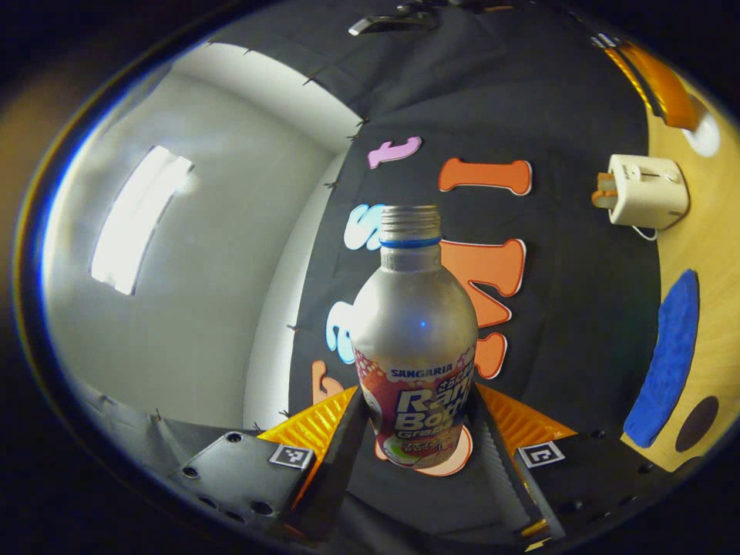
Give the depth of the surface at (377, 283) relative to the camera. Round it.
Somewhere near 10 centimeters.
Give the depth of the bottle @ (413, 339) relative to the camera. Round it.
Somewhere near 9 centimeters.
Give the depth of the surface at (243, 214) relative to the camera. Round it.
Somewhere near 128 centimeters.
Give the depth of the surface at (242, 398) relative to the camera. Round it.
Somewhere near 133 centimeters.
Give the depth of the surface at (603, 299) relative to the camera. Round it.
Somewhere near 34 centimeters.
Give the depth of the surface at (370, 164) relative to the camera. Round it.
Somewhere near 97 centimeters.
